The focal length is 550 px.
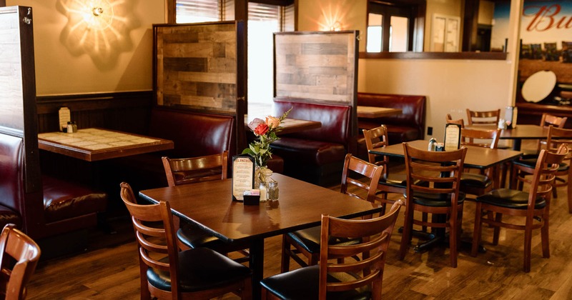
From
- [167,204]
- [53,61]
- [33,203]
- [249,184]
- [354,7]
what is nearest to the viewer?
[167,204]

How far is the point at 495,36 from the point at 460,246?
9383 mm

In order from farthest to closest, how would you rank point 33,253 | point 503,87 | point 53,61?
point 503,87 → point 53,61 → point 33,253

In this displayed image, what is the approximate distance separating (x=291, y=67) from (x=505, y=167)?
2662 millimetres

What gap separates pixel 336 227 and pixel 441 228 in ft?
8.00

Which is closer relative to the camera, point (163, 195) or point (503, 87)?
point (163, 195)

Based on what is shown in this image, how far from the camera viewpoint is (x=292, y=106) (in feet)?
21.8

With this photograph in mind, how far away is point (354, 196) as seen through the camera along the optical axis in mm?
3029

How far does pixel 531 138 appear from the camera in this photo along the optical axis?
533 centimetres

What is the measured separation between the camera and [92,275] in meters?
3.61

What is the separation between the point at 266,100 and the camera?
7.50 metres

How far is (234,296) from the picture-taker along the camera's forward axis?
334cm

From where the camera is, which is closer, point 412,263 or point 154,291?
point 154,291

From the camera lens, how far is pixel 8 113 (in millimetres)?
3713

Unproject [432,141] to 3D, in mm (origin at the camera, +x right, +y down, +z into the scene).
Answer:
(1128, -69, 4254)

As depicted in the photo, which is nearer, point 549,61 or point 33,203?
point 33,203

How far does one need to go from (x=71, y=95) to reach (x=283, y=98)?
263 cm

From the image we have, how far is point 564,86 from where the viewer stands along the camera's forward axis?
10.4 metres

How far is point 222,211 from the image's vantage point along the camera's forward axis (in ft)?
8.44

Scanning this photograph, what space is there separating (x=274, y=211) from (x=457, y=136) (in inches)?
83.2

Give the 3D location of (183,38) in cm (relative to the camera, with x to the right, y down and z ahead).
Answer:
(-98, -107, 532)

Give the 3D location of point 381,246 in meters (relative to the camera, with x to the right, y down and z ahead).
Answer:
(0.40, 0.40, 2.31)

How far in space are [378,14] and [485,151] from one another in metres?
5.59
